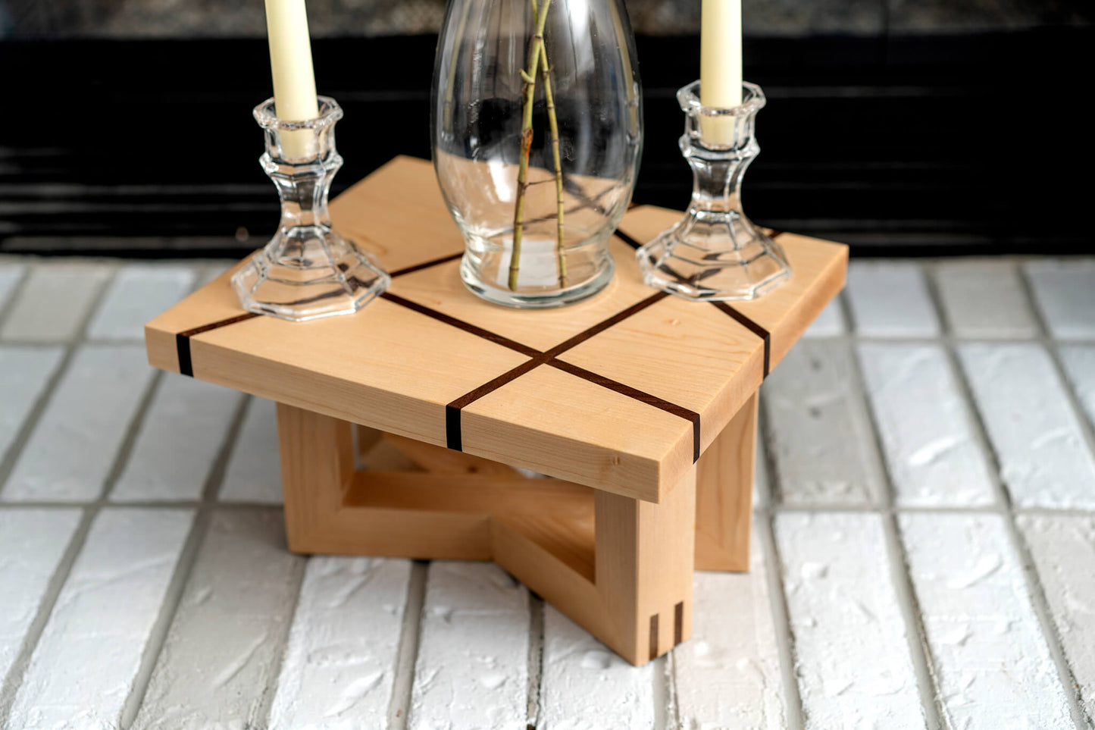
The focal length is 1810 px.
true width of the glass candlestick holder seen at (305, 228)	0.07 m.
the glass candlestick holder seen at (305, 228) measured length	0.11 m.
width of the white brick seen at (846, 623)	0.06 m.
